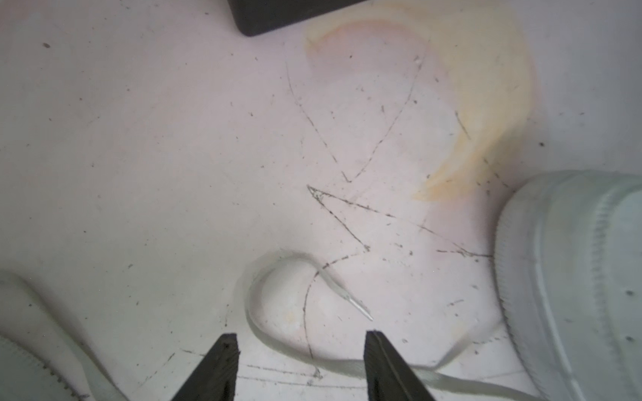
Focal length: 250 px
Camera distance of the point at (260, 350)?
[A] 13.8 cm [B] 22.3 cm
A
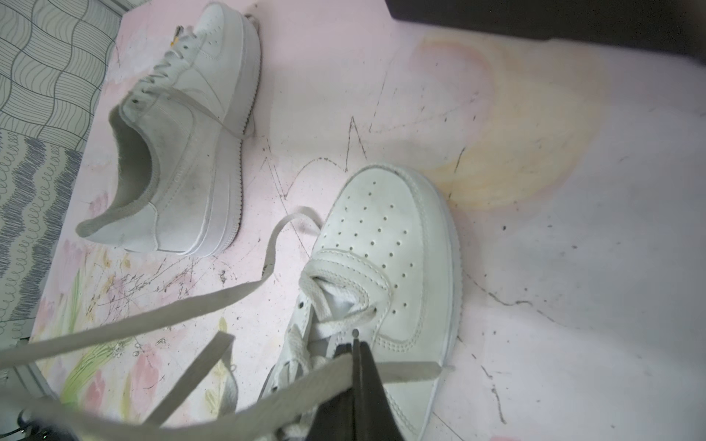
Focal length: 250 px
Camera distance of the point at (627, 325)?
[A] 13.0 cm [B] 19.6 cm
A
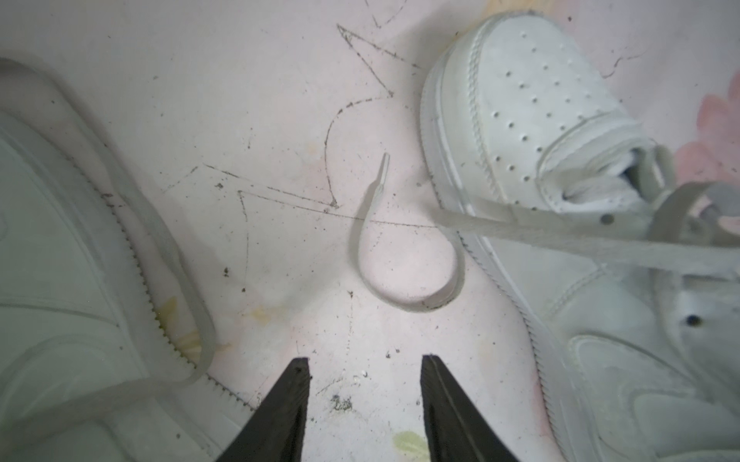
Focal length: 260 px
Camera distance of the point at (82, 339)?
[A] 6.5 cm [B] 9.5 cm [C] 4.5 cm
B
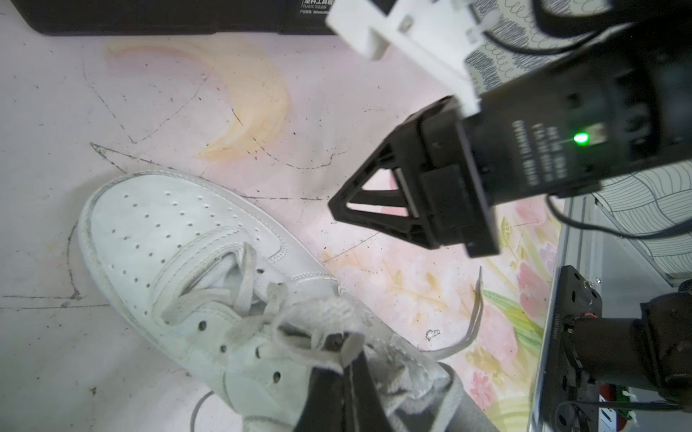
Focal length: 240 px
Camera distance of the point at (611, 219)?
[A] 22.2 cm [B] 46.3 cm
B
